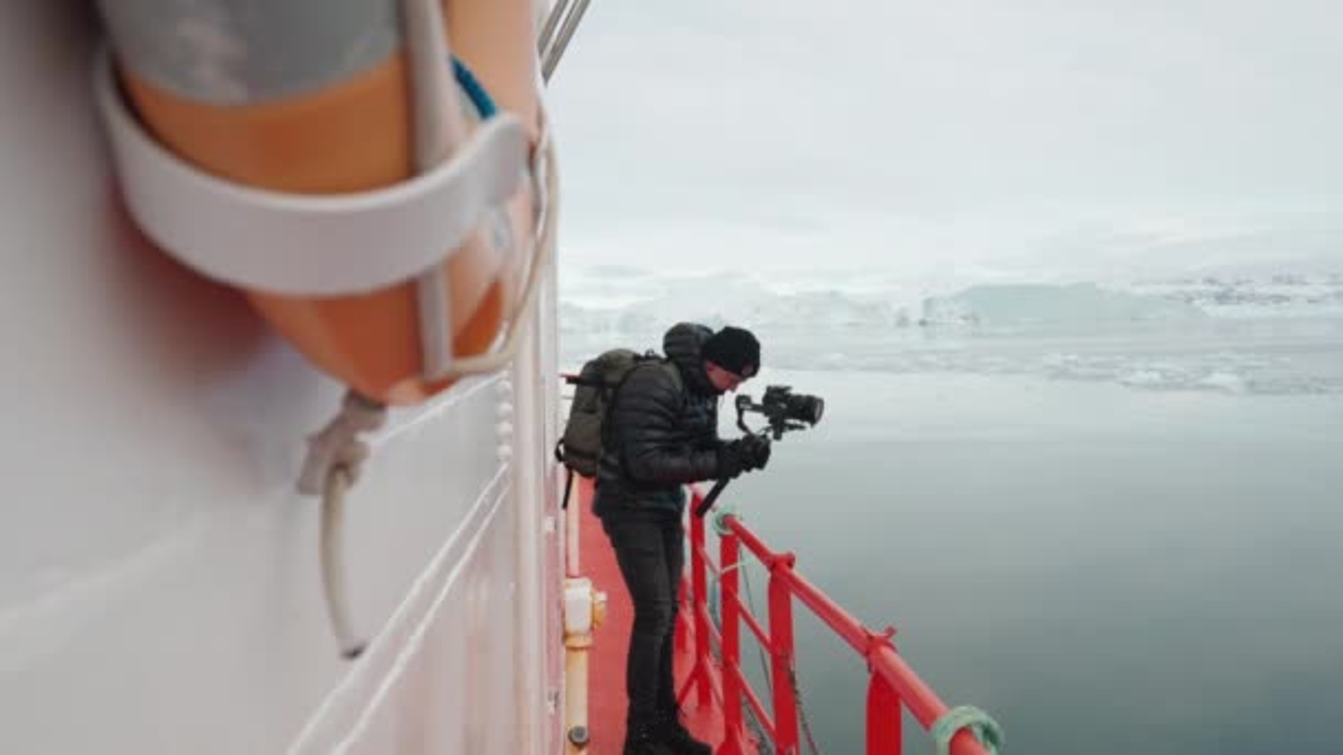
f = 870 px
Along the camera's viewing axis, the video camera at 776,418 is 3.21m out.
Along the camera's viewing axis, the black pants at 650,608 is 3.01m out.
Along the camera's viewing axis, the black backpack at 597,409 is 3.06m out.
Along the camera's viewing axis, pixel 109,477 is 0.86m out.
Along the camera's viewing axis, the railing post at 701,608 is 4.10m out.
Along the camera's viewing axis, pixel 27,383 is 0.81m out.
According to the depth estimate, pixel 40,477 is 0.81m from the camera.
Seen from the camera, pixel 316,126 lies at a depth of 0.81m.
